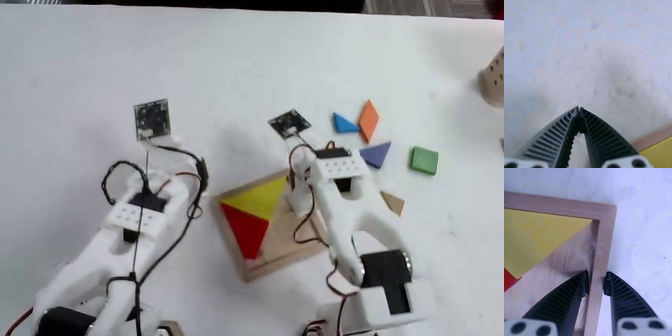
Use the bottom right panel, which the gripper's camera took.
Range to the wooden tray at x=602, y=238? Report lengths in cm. Approximately 11.3 cm.
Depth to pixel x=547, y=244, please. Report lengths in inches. Approximately 4.6 in.
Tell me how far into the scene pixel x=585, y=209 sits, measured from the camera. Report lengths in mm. Approximately 107 mm.
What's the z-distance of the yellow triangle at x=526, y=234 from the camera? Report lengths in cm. Approximately 11.6 cm.
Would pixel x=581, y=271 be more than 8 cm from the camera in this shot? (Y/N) Y.
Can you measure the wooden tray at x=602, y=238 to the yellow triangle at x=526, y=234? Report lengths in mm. Approximately 55 mm.
